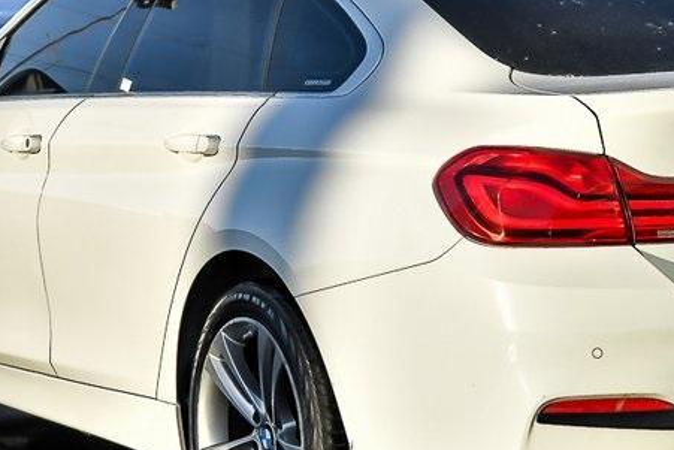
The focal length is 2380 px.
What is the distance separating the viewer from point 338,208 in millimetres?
4681

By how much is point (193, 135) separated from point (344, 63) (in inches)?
16.9

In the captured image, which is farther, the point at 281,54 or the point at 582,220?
the point at 281,54

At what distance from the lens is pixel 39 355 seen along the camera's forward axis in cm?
590

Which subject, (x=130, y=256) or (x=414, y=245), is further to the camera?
(x=130, y=256)

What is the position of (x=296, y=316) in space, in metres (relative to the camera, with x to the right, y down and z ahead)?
(-0.08, 0.18, 4.80)

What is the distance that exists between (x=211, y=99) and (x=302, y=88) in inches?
12.1

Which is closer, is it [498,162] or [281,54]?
[498,162]

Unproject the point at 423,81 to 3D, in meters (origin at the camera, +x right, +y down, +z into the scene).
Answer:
(0.17, -0.29, 4.75)

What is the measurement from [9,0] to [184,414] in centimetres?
2317

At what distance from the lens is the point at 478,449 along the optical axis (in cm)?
446

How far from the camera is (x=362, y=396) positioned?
4.59m

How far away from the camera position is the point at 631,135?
4386 mm

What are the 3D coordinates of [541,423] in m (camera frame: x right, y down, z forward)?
(0.38, 0.37, 4.40)

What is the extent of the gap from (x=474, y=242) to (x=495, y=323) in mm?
157

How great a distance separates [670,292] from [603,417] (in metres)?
0.27

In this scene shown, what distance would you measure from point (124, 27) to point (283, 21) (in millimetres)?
710

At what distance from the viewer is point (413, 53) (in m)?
4.84

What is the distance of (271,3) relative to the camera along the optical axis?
17.7 feet

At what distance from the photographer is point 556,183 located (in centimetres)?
438

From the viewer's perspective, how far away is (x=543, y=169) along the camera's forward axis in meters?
4.39
